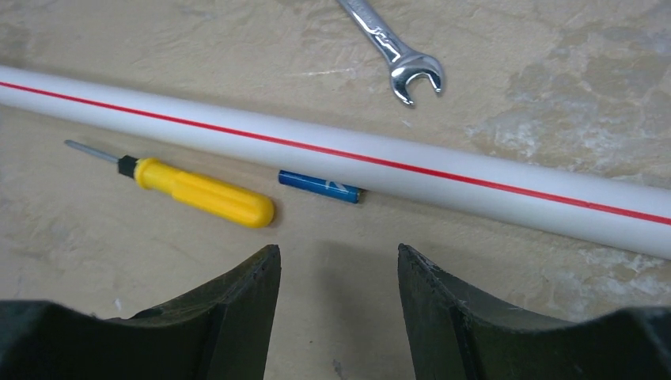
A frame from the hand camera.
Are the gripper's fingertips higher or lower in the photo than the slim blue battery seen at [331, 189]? The gripper's fingertips are lower in the photo.
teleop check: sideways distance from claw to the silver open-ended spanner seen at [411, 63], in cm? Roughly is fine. Best guess: 4 cm right.
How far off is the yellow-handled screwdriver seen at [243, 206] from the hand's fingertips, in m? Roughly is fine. 0.06 m from the fingertips.
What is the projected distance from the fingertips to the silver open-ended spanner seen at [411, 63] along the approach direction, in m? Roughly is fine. 0.07 m.
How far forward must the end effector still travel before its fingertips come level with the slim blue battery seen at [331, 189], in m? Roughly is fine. Estimated 0.03 m.
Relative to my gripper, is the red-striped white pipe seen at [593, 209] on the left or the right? From what I can see, right.
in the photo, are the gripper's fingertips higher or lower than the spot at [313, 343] In the photo, the gripper's fingertips appear higher than the spot at [313, 343].
